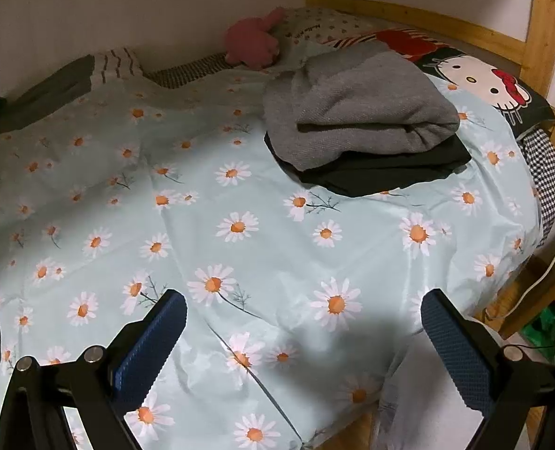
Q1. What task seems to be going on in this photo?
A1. Clothes or other cloth items seem to be getting folded and stacked on a bed.

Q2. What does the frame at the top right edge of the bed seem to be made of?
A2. Wood

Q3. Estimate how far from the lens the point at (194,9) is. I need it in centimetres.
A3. 94.2

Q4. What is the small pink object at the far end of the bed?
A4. A plush toy

